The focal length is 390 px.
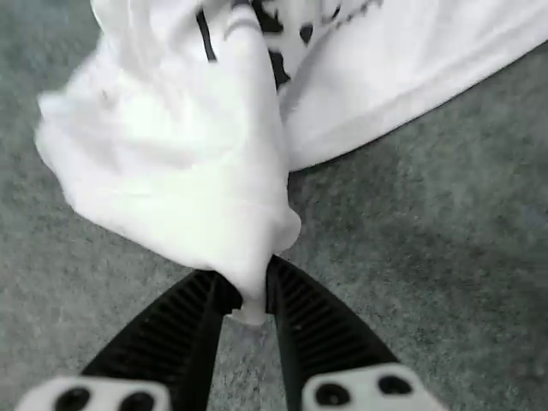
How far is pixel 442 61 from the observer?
0.19 m

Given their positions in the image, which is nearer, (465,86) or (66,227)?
(465,86)

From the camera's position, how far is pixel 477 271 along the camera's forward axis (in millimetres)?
188

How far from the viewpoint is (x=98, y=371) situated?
80 mm

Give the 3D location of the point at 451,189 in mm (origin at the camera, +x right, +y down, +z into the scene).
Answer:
(92, -6, 191)

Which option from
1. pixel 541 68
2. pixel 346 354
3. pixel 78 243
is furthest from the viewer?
pixel 78 243

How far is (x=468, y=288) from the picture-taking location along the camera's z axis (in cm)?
18.9

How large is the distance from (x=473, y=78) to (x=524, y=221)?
0.07 m

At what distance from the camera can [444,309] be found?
0.624 feet

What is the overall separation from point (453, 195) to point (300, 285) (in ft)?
0.38

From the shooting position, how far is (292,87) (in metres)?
0.20

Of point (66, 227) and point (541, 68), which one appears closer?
point (541, 68)

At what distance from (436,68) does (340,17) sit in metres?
0.06

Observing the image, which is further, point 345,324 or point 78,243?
point 78,243

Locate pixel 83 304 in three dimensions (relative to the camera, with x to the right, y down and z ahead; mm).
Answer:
(-104, 60, 226)

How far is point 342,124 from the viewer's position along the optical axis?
0.20m

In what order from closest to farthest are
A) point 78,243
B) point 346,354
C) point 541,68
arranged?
point 346,354 < point 541,68 < point 78,243

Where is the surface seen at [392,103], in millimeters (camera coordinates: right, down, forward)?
(65, -49, 197)

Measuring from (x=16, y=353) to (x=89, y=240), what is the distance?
8.4 cm

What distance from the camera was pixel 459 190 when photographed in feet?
0.63

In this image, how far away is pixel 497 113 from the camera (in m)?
0.19

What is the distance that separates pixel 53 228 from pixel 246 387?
5.65 inches

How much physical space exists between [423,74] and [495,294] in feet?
0.37
